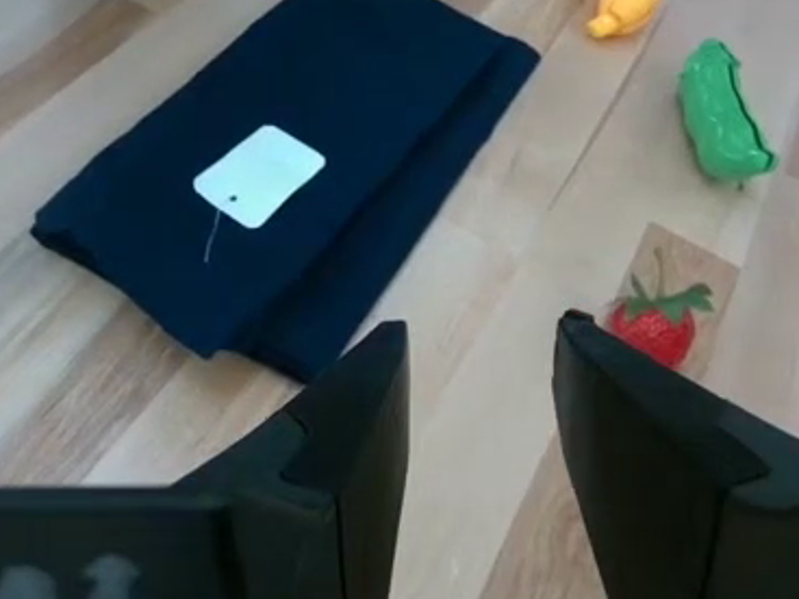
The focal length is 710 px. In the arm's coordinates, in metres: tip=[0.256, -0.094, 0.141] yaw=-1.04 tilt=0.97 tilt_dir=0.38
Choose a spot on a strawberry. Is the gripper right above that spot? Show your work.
Strawberry: at (650, 320)
Spot straight below the gripper: (346, 544)
Error right in the picture ≈ 0.108 m
Error up in the picture ≈ 0.077 m
Picture right, in the arm's axes = (cos(yaw), sin(yaw)) = (cos(-1.04), sin(-1.04)) = (0.506, -0.862)
Picture up, in the arm's axes = (-sin(yaw), cos(yaw)) = (0.862, 0.506)
Move = error right · picture right + error up · picture up = 0.108 · (0.506, -0.862) + 0.077 · (0.862, 0.506) = (0.121, -0.054) m
New position = tip + move = (0.256, -0.094) + (0.121, -0.054) = (0.377, -0.148) m
Distance to move = √(0.121² + (-0.054)²) = 0.133 m
Lined up (within 0.02 m)? 0.133 ≥ 0.02, so no
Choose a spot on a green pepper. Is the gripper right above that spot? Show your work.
Green pepper: at (737, 157)
Spot straight below the gripper: (346, 544)
Error right in the picture ≈ 0.169 m
Error up in the picture ≈ 0.166 m
Picture right, in the arm's axes = (cos(yaw), sin(yaw)) = (cos(-1.04), sin(-1.04)) = (0.506, -0.862)
Picture up, in the arm's axes = (-sin(yaw), cos(yaw)) = (0.862, 0.506)
Move = error right · picture right + error up · picture up = 0.169 · (0.506, -0.862) + 0.166 · (0.862, 0.506) = (0.229, -0.062) m
New position = tip + move = (0.256, -0.094) + (0.229, -0.062) = (0.485, -0.156) m
Distance to move = √(0.229² + (-0.062)²) = 0.237 m
Lined up (within 0.02 m)? 0.237 ≥ 0.02, so no
